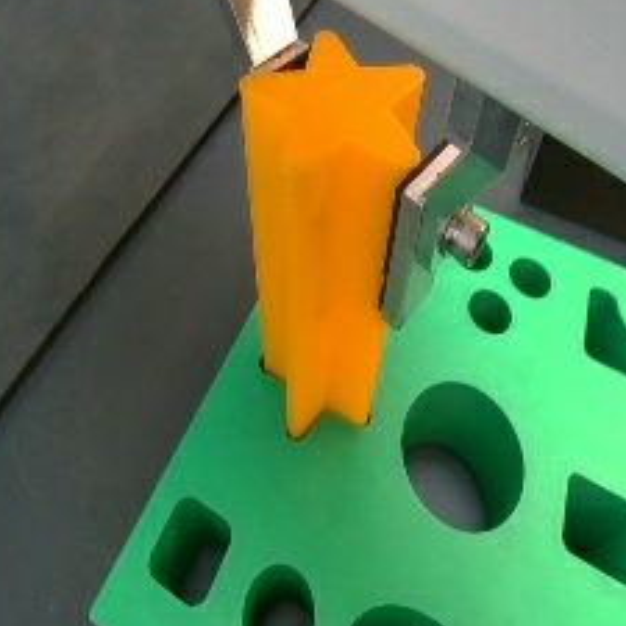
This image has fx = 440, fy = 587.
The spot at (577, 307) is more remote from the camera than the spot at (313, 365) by 0.062 m.
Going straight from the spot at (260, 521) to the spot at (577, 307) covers 0.177 m.
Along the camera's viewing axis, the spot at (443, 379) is 0.204 m out.
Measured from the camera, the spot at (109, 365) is 0.266 m away.
